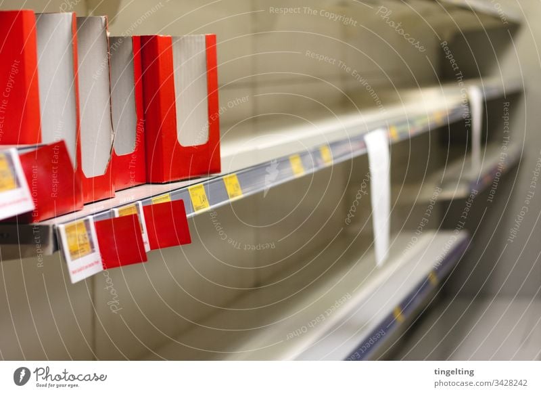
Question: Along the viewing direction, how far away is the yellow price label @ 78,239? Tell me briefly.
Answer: The yellow price label @ 78,239 sits about 1102 mm away.

